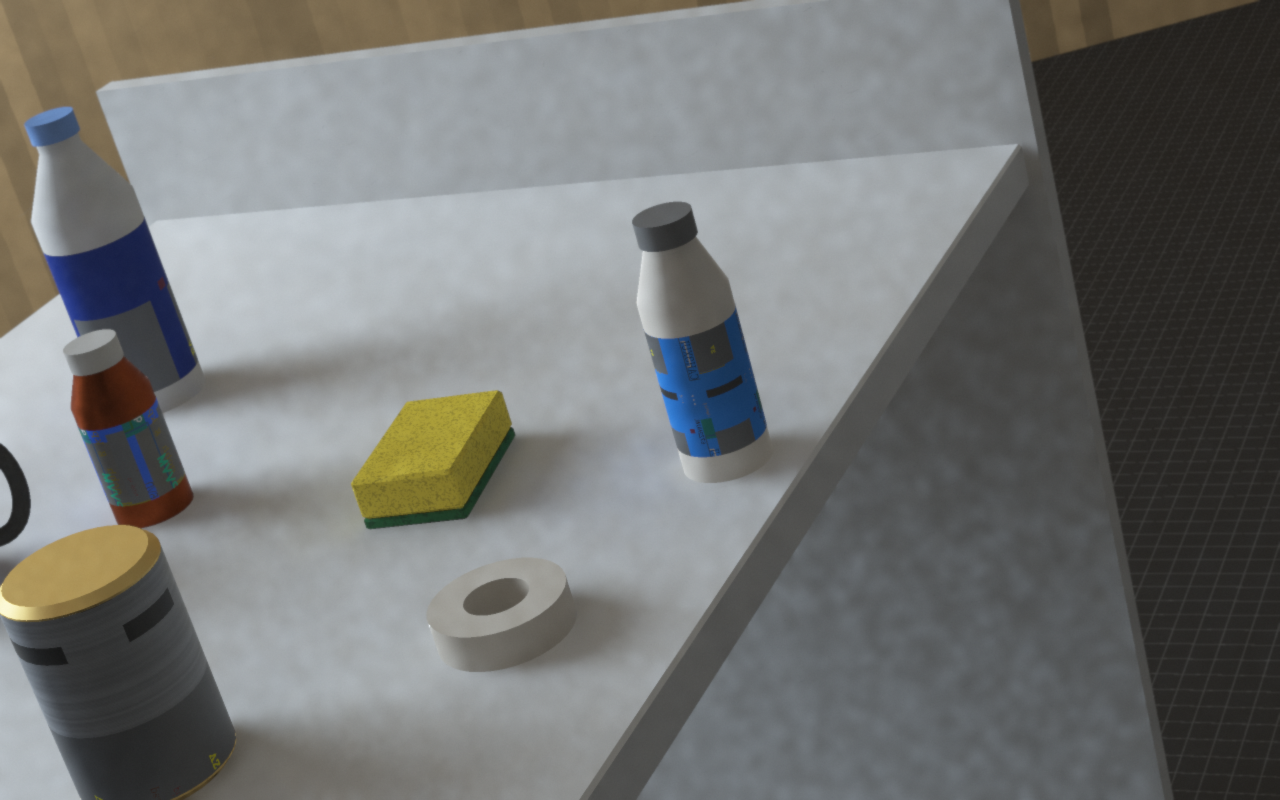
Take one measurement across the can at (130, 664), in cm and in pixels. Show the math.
Physical size ≈ 7.2 cm
Edge pixels: (38, 702), (197, 638)
Size in pixels = √((197 − 38)² + (702 − 638)²) = 171 px
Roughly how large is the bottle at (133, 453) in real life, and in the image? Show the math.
Physical size ≈ 11.3 cm
Edge pixels: (85, 334), (161, 522)
Size in pixels = √((161 − 85)² + (522 − 334)²) = 203 px
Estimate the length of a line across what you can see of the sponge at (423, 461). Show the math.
Physical size ≈ 8.2 cm
Edge pixels: (360, 469), (505, 451)
Size in pixels = √((505 − 360)² + (469 − 451)²) = 146 px
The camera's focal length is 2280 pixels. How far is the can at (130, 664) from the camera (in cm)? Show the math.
Distance = focal length × physical size ÷ size in pixels = 2280 × 7.2 ÷ 171 = 96.0 cm
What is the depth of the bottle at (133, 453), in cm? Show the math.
Distance = focal length × physical size ÷ size in pixels = 2280 × 11.3 ÷ 203 = 126.9 cm
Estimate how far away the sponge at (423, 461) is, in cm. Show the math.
Distance = focal length × physical size ÷ size in pixels = 2280 × 8.2 ÷ 146 = 128.1 cm
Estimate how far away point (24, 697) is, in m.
1.131
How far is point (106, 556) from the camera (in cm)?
98.9
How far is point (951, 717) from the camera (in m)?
1.708
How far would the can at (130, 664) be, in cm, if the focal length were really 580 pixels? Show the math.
Distance = focal length × physical size ÷ size in pixels = 580 × 7.2 ÷ 171 = 24.4 cm
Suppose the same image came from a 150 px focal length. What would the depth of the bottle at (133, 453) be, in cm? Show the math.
Distance = focal length × physical size ÷ size in pixels = 150 × 11.3 ÷ 203 = 8.3 cm
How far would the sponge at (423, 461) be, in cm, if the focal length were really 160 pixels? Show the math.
Distance = focal length × physical size ÷ size in pixels = 160 × 8.2 ÷ 146 = 9.0 cm
